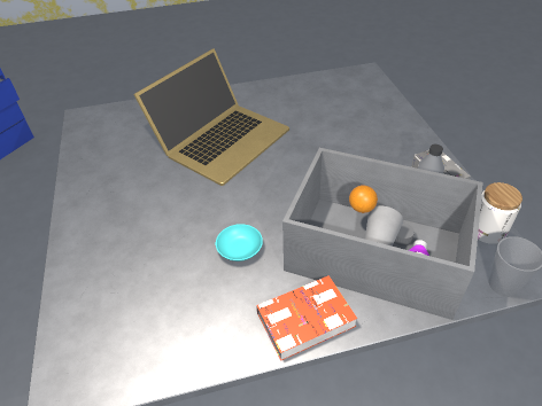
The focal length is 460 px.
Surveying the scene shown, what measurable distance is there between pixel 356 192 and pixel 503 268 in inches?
13.60

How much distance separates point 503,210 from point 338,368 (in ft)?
2.65

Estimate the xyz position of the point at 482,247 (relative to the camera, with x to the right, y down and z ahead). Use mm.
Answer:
(511, 106, 1109)

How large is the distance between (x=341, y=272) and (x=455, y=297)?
23.4 cm

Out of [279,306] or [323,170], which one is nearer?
[279,306]

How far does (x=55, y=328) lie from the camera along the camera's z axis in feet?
3.27

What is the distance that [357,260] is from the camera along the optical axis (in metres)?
0.96

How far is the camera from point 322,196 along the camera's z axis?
1.23 meters

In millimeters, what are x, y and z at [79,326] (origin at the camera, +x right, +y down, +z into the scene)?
(-406, 262, 1000)

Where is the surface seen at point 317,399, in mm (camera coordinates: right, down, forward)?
(149, 628, 1488)

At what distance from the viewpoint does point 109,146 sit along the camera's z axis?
1.44 m

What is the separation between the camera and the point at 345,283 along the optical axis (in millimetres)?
1028

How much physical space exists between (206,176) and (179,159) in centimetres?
11.0

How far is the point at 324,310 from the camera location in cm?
96.7

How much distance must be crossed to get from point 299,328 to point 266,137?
67.1 centimetres

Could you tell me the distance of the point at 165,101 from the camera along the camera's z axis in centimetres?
135.6

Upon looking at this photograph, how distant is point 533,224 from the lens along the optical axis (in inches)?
77.65

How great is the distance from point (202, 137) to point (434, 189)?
28.19 inches

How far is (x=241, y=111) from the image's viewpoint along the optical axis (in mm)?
1526
